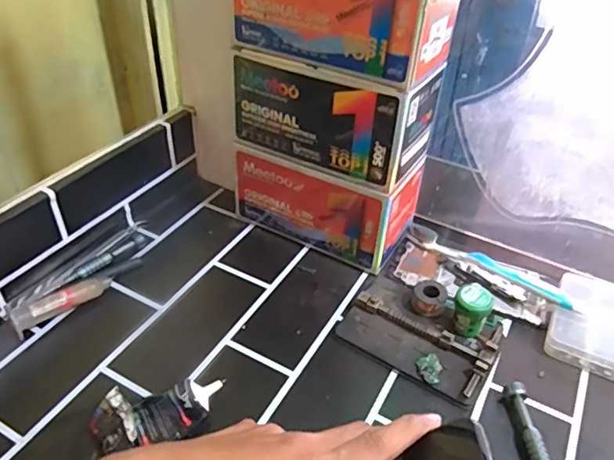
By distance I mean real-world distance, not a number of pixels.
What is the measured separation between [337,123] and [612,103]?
0.231 m

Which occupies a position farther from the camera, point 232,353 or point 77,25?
point 77,25

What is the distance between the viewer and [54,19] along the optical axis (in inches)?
33.81

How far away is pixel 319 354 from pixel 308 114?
0.695 ft

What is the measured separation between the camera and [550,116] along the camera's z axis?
46.7 cm

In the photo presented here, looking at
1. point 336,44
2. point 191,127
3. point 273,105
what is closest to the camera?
point 336,44

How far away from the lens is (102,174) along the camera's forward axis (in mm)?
516

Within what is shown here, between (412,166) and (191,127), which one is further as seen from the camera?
(191,127)

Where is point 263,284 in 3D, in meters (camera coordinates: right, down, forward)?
(-0.043, 0.053, 0.513)

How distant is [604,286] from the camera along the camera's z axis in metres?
0.508

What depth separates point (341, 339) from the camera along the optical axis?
0.464 meters

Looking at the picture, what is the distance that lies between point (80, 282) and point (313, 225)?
23.0 cm

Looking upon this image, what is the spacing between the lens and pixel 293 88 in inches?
18.28

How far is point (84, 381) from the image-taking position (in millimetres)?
419

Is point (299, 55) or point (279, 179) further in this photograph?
point (279, 179)

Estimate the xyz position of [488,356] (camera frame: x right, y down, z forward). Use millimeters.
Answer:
(151, 105, 436)

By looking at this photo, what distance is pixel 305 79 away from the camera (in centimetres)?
45.8

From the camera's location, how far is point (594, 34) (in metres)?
0.424

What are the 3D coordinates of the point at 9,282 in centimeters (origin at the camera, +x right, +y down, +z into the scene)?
(-26.3, 4.6, 46.2)

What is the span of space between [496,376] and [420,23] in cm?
29.1

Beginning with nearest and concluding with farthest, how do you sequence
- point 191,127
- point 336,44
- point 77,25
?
point 336,44, point 191,127, point 77,25

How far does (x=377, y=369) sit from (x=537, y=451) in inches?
5.17

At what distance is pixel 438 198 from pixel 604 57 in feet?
0.837
